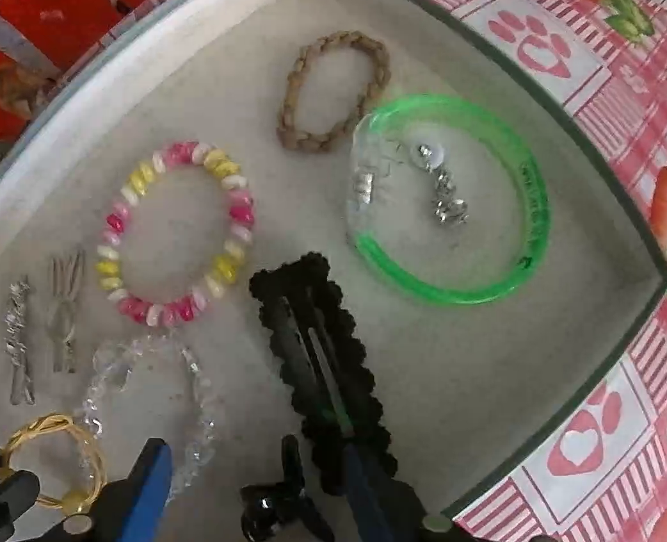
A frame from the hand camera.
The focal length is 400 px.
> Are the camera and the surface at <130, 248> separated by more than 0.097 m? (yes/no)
Yes.
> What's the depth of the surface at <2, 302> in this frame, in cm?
14.7 cm.
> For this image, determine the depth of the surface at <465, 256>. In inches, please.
5.4 in.
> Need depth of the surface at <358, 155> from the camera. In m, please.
0.143 m.
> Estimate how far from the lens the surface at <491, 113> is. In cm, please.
14.2 cm.
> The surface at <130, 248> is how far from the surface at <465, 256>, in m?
0.127 m.
